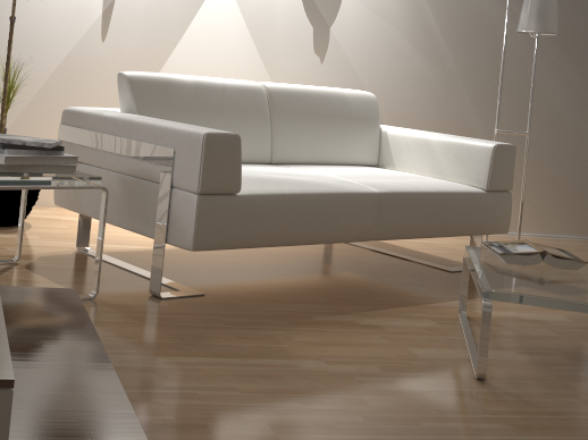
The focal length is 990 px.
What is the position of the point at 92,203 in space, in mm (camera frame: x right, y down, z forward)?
(-744, -57, 3675)

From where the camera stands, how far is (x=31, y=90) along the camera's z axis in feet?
15.8

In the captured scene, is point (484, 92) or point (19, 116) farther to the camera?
point (484, 92)

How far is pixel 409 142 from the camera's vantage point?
4636 millimetres

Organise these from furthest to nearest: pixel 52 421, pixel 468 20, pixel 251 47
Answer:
pixel 468 20, pixel 251 47, pixel 52 421

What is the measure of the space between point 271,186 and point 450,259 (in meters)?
1.52

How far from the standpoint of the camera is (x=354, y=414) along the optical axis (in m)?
2.52

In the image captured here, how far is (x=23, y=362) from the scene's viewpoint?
82.5 inches

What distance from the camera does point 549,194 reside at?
589 centimetres

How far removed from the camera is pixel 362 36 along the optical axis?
5.35 meters

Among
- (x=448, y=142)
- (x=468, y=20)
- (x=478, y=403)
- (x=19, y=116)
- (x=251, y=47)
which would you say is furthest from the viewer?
(x=468, y=20)

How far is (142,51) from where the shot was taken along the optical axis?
16.3ft

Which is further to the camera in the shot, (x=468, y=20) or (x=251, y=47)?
(x=468, y=20)

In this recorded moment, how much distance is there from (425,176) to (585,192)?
1.84m

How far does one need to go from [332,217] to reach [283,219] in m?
0.24

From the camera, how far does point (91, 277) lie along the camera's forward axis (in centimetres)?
358

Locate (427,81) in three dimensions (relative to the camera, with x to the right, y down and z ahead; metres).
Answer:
(0.74, -0.77, 5.52)

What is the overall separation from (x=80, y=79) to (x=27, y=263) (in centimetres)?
150

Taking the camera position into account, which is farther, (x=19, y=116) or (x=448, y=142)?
(x=19, y=116)

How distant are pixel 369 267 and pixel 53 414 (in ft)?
8.73

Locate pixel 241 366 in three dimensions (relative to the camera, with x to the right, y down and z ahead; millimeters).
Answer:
(-145, 386, 2774)

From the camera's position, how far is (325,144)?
4.48m

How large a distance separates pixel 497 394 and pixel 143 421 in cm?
103
